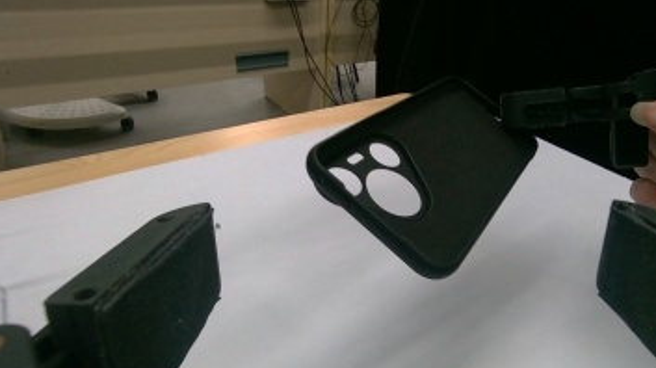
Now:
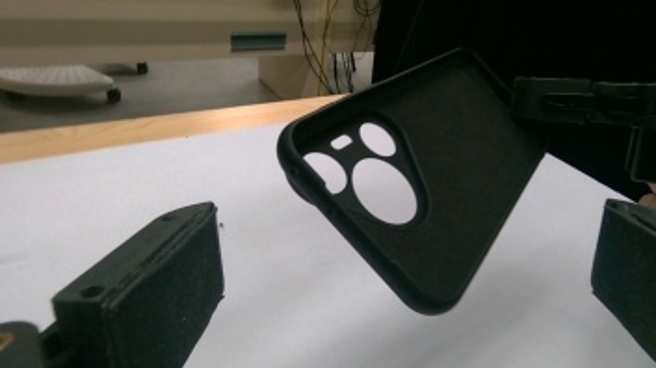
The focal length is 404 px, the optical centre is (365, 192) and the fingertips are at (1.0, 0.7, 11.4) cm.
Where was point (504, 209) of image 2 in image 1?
[496, 200]
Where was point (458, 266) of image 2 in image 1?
[457, 242]
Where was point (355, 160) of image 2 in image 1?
[368, 171]
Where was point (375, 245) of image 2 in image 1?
[389, 229]
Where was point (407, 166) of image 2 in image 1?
[411, 173]
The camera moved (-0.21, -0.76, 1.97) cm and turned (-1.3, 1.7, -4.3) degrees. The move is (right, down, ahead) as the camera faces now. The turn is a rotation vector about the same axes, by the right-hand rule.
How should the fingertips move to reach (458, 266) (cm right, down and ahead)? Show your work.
Same point in image 1: (457, 242)
Lens distortion: small
With the camera's turn undone = (457, 242) rotated by (1.3, -1.7, 4.3) degrees = (441, 239)
Parallax in y = 239 - 266 = -27 px
Pixels from centre = 239 - 192 = 47 px
Depth = (focal length · move down - pixels from centre · move ahead) / parallax = (404 · (-0.76) - 47 · 1.97) / (-27) = (-307.04 - 92.59) / (-27) = -399.63 / (-27) = 14.8 cm
Right of the camera = (x - centre x) · depth / focal length = (458 - 365) · 14.8 / 404 = 3.4 cm
Down from the camera = (y - centre y) · depth / focal length = (266 - 192) · 14.8 / 404 = 2.7 cm
Offset = (right, down, depth) - fingertips = (3.4, 2.7, 14.8) - (1.0, 0.7, 11.4) = (2.4, 2.0, 3.4) cm
Would closing now pinch that exact spot? no
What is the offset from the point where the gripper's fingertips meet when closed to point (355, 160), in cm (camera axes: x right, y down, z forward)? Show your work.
Same point in image 1: (368, 171)
Lens distortion: small
With the camera's turn undone = (368, 171) rotated by (1.3, -1.7, 4.3) degrees = (358, 162)
Parallax in x = 358 - 355 = 3 px, too small to triangulate
Depth by eye ≈ 15.3 cm
Right of the camera = (x - centre x) · depth / focal length = (355 - 365) · 15.3 / 404 = -0.4 cm
Down from the camera = (y - centre y) · depth / focal length = (160 - 192) · 15.3 / 404 = -1.2 cm
Offset = (right, down, depth) - fingertips = (-0.4, -1.2, 15.3) - (1.0, 0.7, 11.4) = (-1.4, -1.9, 3.9) cm
Would closing now pinch that exact spot? no
